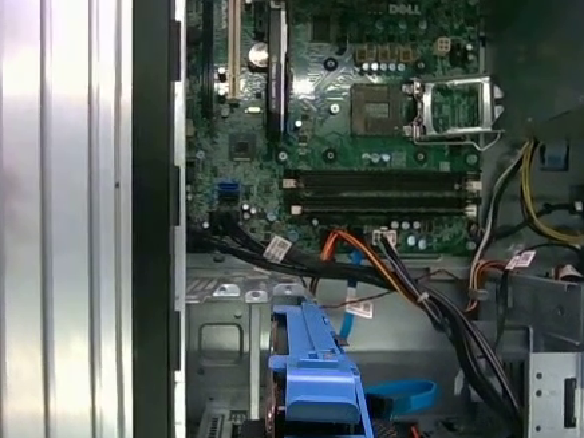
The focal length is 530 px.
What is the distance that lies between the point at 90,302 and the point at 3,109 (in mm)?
177

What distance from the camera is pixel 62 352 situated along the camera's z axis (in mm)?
435

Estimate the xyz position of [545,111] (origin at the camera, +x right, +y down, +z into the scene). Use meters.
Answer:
(0.171, -0.072, 0.363)

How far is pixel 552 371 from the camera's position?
297mm

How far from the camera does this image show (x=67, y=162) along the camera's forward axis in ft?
1.44

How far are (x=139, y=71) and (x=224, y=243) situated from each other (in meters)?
0.14

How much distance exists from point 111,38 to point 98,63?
24 mm

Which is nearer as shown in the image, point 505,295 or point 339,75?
point 505,295

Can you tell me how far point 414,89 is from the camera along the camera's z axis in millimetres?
440

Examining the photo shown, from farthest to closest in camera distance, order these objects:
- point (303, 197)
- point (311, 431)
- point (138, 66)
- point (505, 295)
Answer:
point (303, 197), point (505, 295), point (138, 66), point (311, 431)

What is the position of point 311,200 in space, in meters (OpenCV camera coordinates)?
(0.015, -0.015, 0.426)

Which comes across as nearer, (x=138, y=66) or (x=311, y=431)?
(x=311, y=431)

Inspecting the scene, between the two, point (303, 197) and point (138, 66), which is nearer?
point (138, 66)

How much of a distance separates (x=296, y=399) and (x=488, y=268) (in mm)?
333

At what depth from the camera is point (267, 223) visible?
43.1 cm

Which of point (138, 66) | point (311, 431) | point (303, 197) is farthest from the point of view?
point (303, 197)

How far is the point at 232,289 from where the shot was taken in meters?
0.29

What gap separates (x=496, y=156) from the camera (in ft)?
1.50

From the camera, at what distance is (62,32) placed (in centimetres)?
44.3

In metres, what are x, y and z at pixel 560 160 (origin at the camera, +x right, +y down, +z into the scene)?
(0.230, -0.050, 0.461)

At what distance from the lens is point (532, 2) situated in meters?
0.38

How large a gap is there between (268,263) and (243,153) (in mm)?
105

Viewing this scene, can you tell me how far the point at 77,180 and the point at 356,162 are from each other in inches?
9.17
